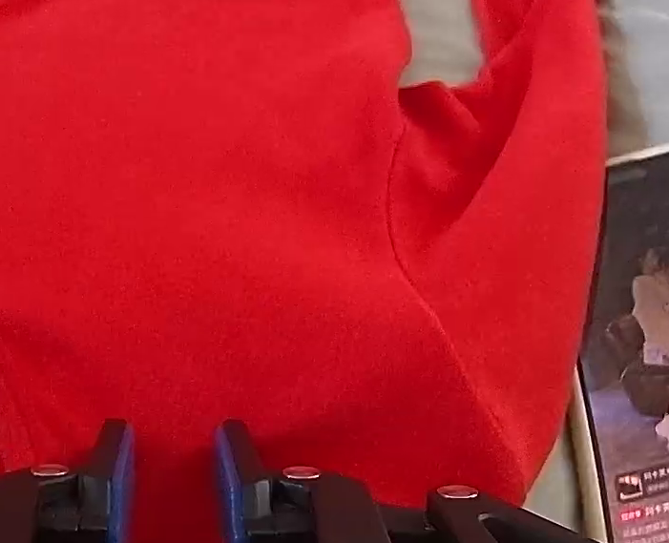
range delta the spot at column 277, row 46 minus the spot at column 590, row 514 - 4 inches.
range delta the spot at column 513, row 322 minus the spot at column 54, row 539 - 5 inches.
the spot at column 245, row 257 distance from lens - 8 inches.
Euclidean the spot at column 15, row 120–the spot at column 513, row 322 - 7 inches.
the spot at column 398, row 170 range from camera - 10 inches.
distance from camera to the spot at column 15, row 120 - 10 inches.
